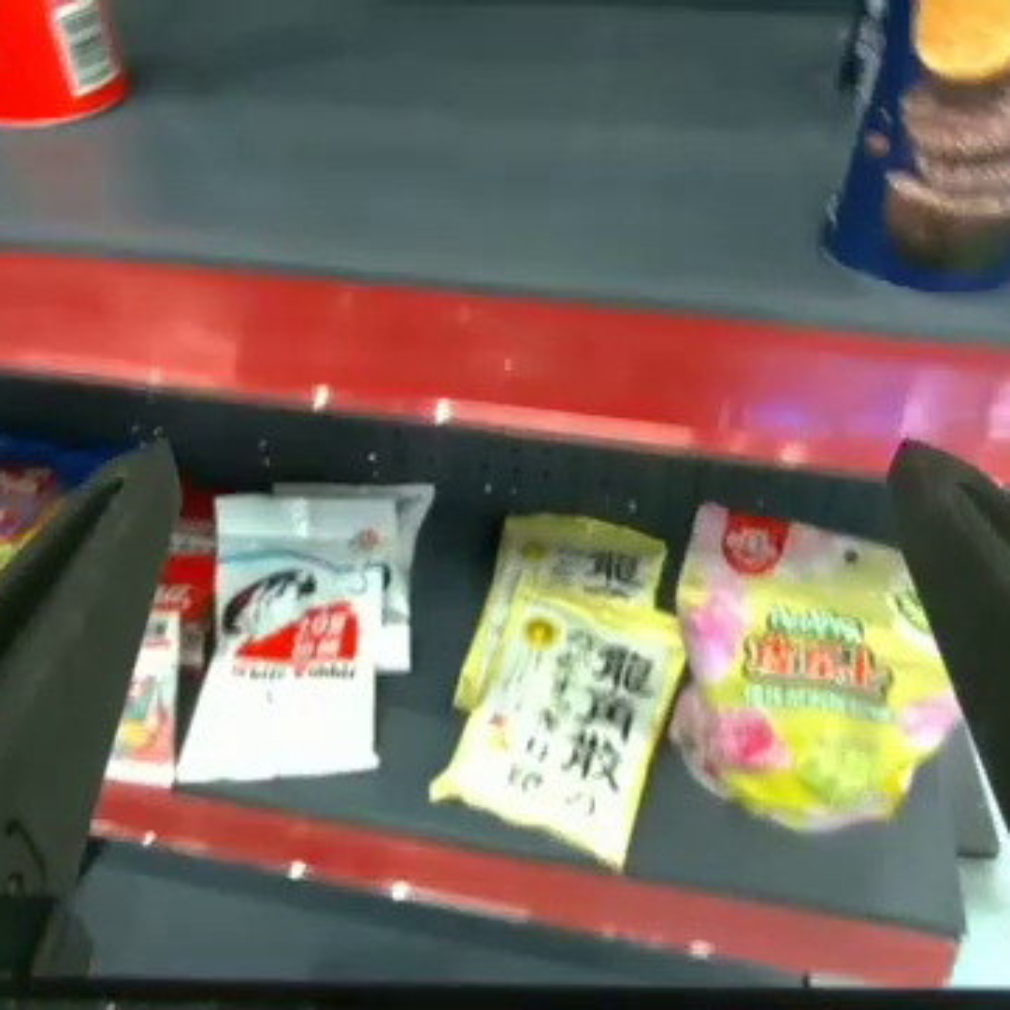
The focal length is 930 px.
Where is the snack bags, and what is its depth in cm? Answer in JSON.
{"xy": [542, 688], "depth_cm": 66.0}
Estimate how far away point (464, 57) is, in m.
0.46
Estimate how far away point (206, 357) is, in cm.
31.6
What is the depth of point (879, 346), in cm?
27.5
